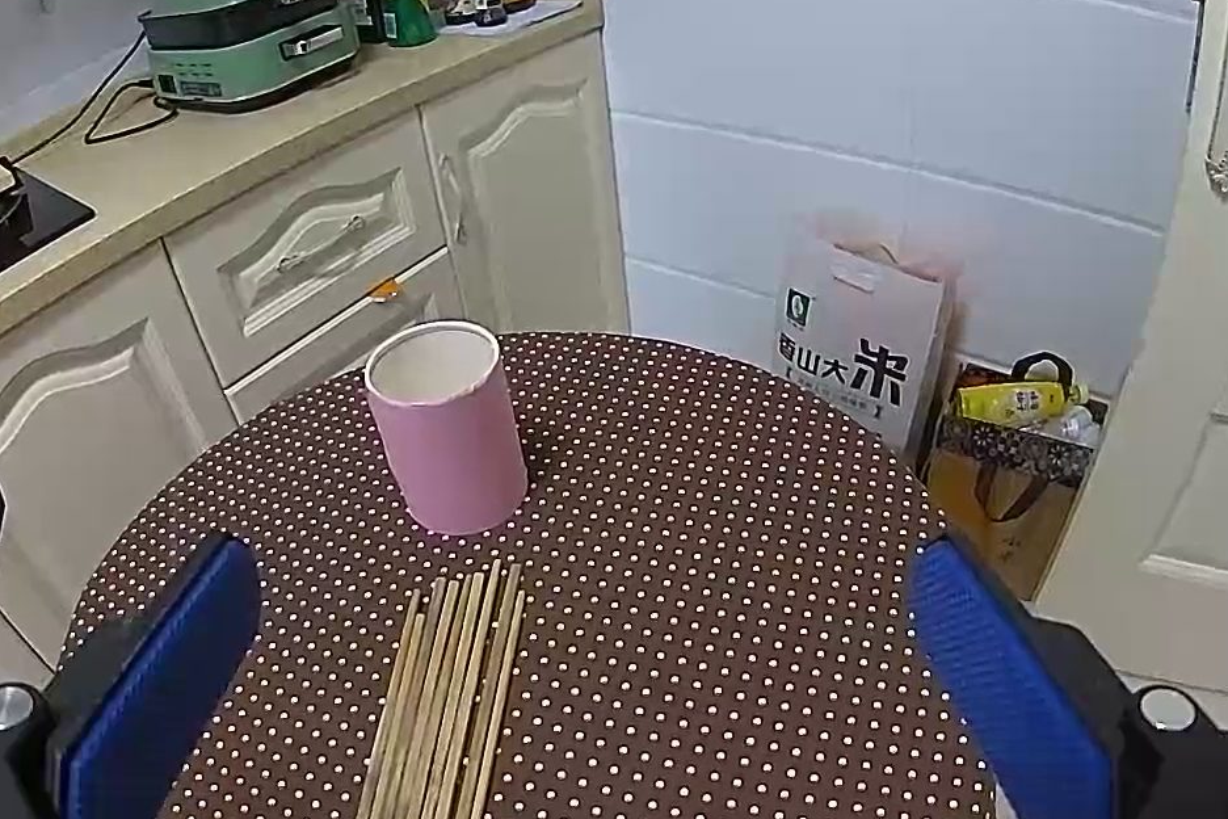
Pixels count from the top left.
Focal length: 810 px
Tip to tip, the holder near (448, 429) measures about 131 mm.
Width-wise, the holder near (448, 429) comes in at 76 mm.
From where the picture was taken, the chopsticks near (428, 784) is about 336 mm away.
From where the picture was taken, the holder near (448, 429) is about 432 mm away.
